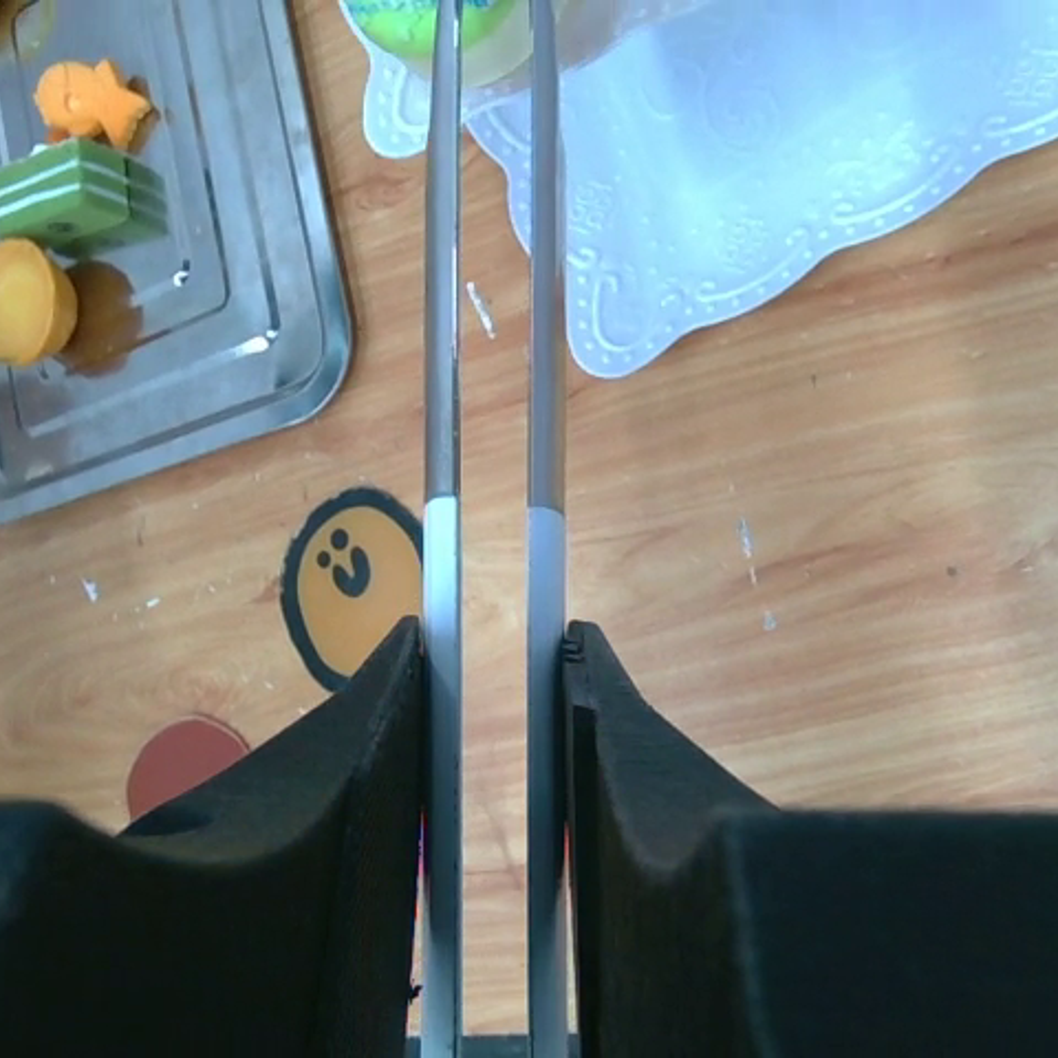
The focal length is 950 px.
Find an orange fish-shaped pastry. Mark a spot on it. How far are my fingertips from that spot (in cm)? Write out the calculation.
Where the fingertips would meet: pixel (504, 648), depth: about 14.9 cm
Orange fish-shaped pastry: pixel (87, 100), depth: about 45.8 cm
Ahead = object depth - fingertip depth = 45.8 - 14.9 = 30.9 cm
Right of the fingertips: about -21.6 cm
Down from the fingertips: about -22.5 cm
Distance = sqrt(ahead^2 + right^2 + down^2) = sqrt(30.9^2 + (-21.6)^2 + (-22.5)^2) = 43.9 cm
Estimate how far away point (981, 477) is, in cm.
31.8
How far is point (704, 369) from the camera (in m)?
0.355
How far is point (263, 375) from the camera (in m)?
0.434
